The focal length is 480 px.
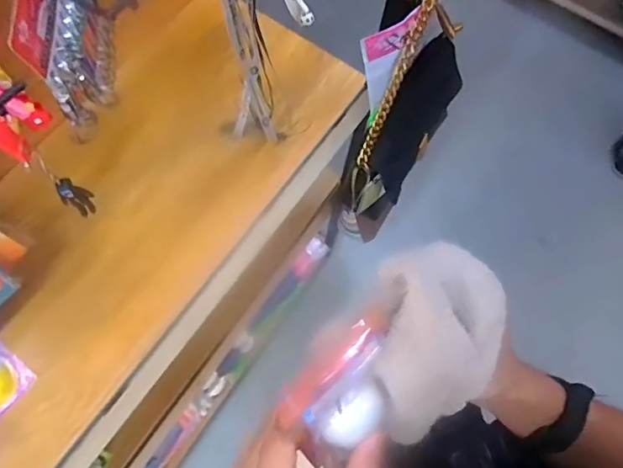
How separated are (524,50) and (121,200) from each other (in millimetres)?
2038

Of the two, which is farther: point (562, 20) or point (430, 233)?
point (430, 233)

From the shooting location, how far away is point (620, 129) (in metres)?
2.074

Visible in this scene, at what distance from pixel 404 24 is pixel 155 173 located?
38.8 centimetres

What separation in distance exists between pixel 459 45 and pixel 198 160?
1.910 meters

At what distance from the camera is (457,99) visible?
2.296 m

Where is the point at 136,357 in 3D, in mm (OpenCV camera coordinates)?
(-220, 155, 600)

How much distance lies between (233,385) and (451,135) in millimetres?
1651

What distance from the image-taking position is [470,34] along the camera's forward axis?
2.161 metres

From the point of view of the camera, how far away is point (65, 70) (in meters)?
0.400

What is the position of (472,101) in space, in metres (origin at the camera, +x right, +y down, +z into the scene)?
(0.775, -0.639, 2.301)

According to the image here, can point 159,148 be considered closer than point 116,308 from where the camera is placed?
No

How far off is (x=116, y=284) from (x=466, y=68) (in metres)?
2.075

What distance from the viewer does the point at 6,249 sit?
1.706 feet

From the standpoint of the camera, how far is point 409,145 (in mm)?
786

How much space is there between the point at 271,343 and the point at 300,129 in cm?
88.8

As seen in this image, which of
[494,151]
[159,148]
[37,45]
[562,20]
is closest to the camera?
[37,45]

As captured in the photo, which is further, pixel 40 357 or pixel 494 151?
pixel 494 151

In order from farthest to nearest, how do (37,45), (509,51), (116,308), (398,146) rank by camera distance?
(509,51) > (398,146) > (116,308) > (37,45)

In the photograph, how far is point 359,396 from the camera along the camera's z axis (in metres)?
0.271

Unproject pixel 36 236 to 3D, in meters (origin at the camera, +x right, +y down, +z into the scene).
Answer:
(-0.350, 0.004, 0.607)

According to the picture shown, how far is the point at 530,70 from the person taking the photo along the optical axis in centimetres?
214.1

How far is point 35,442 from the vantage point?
543mm
